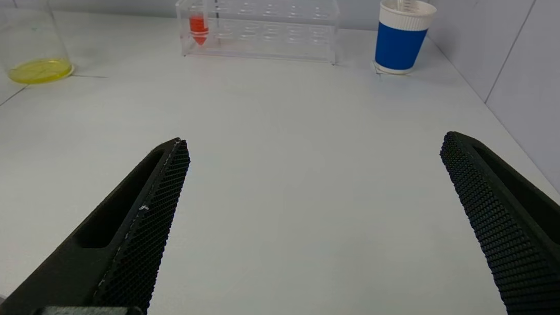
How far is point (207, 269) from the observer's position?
0.779ft

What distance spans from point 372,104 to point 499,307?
267 millimetres

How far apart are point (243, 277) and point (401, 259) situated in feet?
0.39

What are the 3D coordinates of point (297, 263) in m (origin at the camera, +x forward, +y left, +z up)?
(0.244, -0.013, -0.077)

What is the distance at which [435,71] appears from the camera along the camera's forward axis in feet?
1.69

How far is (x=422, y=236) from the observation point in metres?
0.27

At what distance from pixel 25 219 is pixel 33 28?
0.863ft

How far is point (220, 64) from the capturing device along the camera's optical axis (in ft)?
1.64

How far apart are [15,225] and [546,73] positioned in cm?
50.5

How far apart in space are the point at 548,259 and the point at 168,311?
207 mm

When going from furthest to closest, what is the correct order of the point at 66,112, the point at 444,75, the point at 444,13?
the point at 444,13 > the point at 444,75 > the point at 66,112

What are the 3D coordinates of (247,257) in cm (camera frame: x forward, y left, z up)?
(24.7, 2.4, -7.3)

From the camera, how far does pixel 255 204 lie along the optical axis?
0.29 metres

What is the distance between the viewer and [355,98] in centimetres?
43.5

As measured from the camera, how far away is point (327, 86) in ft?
1.50

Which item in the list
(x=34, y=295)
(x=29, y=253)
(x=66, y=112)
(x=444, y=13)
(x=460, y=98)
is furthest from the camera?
(x=444, y=13)

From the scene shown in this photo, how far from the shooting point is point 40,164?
1.038 ft

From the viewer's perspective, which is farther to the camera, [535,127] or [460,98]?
[460,98]

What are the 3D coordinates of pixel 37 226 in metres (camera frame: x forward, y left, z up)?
(0.261, 0.186, -0.053)

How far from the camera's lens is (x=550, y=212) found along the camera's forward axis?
8.2 centimetres

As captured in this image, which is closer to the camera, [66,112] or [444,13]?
[66,112]

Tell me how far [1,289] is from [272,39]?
0.47 m
